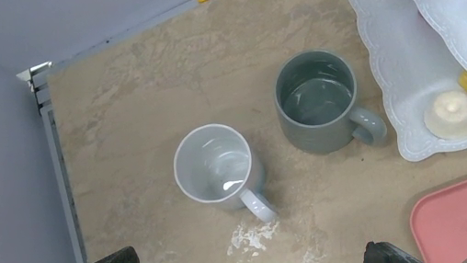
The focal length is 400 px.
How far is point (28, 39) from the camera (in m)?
0.561
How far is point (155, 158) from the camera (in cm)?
53.4
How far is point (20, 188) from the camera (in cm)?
52.7
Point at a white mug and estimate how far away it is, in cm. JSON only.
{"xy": [219, 170], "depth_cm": 50.9}
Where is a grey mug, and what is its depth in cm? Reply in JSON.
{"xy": [311, 74], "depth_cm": 47.2}
